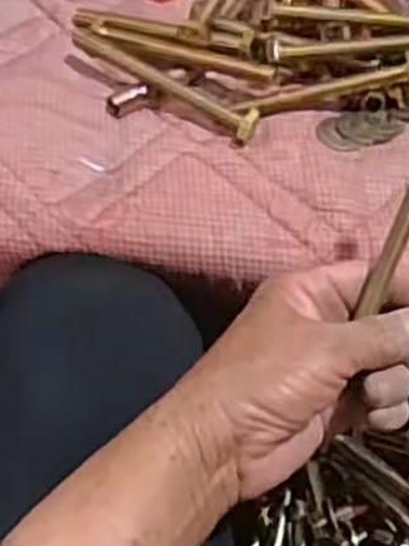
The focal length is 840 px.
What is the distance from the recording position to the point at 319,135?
45.6 cm

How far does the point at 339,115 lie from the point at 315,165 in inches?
1.56

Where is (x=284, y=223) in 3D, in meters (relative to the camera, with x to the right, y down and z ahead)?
(0.039, -0.023, 0.423)

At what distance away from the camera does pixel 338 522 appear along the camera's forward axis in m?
0.492

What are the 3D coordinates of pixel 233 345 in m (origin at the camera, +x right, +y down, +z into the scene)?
(0.012, 0.029, 0.341)

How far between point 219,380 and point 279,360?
0.99 inches

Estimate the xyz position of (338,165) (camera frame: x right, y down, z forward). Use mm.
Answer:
(69, -53, 443)

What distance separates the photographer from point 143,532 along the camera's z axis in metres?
0.304

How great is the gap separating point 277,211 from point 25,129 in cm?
13.6

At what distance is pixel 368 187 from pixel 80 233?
14.7cm

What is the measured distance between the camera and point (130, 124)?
45.7 centimetres

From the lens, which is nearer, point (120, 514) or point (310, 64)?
point (120, 514)

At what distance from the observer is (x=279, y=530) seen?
0.518 m

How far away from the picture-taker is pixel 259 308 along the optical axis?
1.172ft

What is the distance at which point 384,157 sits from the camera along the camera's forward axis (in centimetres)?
44.7

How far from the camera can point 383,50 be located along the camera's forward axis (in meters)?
0.460

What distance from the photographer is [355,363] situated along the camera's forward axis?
13.55 inches

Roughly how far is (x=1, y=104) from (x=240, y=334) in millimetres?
200

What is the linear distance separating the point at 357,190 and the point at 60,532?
0.231m
